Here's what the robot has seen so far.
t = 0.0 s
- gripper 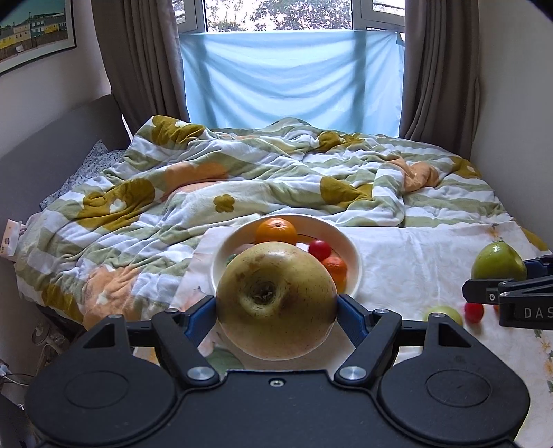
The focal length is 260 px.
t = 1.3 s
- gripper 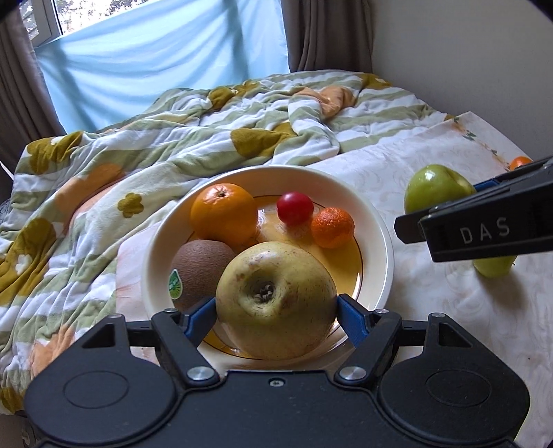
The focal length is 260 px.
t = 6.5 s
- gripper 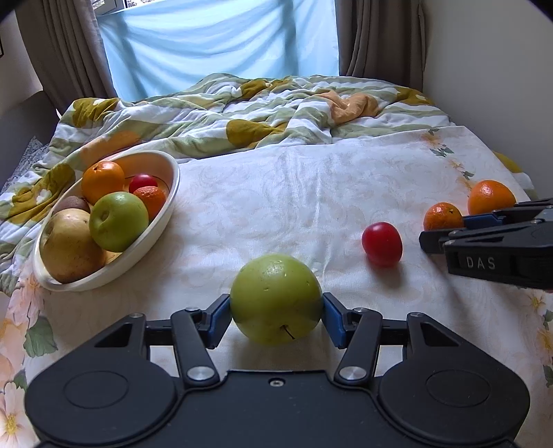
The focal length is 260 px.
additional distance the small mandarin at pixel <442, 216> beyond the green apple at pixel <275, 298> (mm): 55
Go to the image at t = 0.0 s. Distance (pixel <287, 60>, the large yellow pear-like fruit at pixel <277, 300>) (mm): 1471
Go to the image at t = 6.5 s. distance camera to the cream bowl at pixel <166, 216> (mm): 202
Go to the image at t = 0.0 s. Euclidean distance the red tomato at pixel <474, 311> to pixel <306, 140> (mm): 976
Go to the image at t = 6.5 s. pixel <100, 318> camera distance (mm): 172
